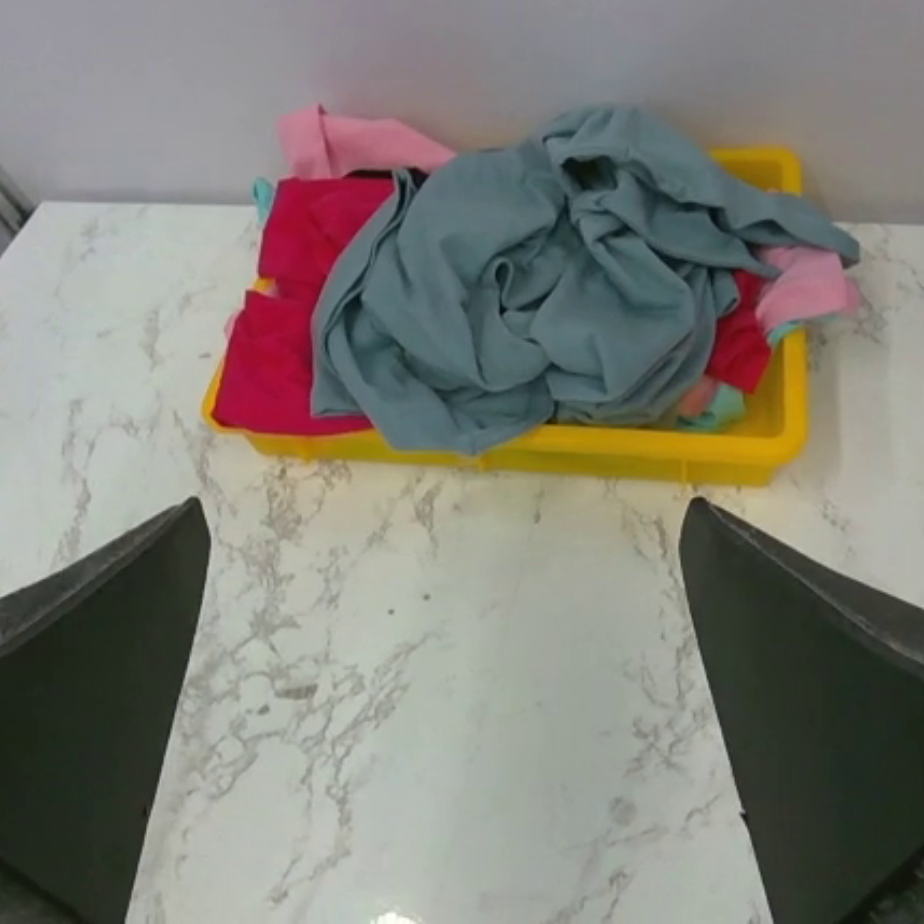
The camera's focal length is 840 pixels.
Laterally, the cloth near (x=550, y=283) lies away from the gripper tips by 6 centimetres right.
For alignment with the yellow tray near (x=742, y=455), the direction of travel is right.
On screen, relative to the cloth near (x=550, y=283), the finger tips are lower.
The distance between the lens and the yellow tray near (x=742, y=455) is 45 centimetres.
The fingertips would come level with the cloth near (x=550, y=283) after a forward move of 30 centimetres.
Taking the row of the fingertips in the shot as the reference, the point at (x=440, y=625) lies below it.
